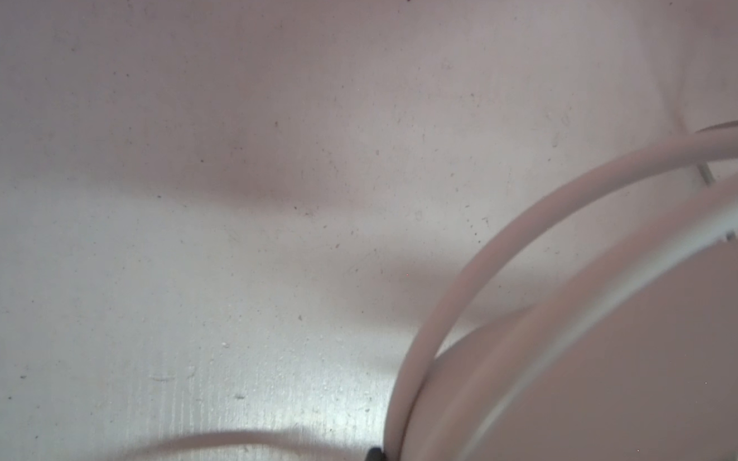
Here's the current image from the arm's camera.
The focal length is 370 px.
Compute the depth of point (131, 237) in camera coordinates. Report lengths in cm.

14.2 cm

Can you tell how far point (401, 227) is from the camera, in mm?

161 mm

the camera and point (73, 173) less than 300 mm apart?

yes

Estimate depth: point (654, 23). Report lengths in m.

0.171 m

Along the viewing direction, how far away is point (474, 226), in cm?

16.8 cm

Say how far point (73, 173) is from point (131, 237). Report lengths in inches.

1.0 in

